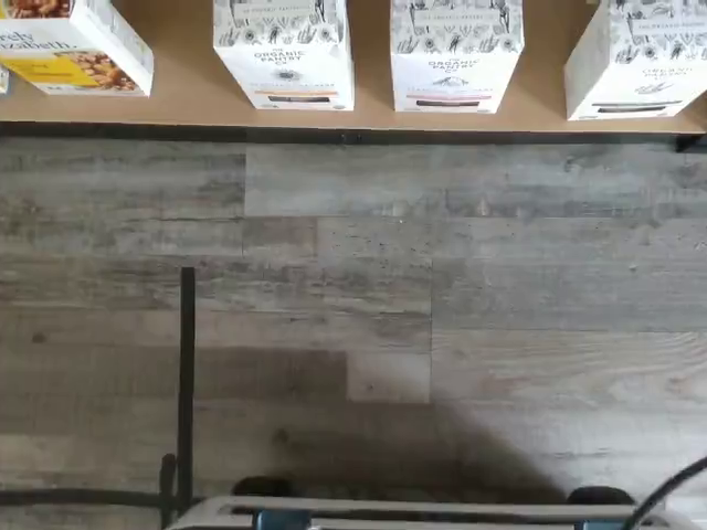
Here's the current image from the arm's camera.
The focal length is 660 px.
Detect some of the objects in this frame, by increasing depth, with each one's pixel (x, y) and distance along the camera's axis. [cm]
1. white organic pantry box: [634, 59], 59.7 cm
2. white organic pantry box: [447, 55], 61.6 cm
3. white organic pantry box: [284, 54], 64.2 cm
4. white organic pantry box: [57, 46], 67.9 cm
5. yellow and white food box: [4, 76], 81.8 cm

